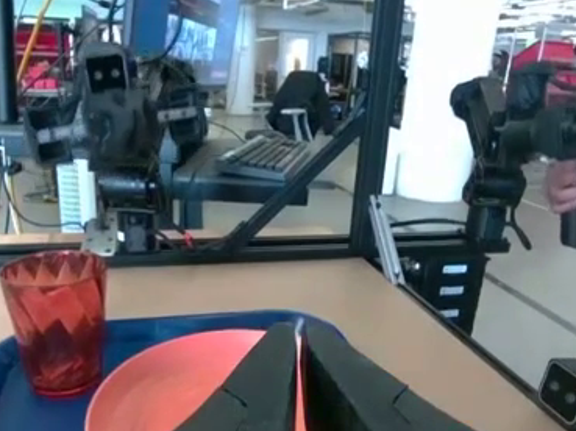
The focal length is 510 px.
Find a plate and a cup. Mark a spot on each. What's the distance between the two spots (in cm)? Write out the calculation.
Plate: at (156, 389), depth ≈ 49.1 cm
Cup: at (38, 306), depth ≈ 46.7 cm
Offset in the image plane ≈ 13.4 cm
Depth offset = 49.1 − 46.7 = 2.4 cm
Distance = √(offset in the image plane² + depth offset²) = √(13.4² + 2.4²) = 13.6 cm
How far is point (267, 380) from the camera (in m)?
0.077
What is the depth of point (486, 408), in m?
0.513
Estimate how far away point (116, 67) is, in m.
0.533
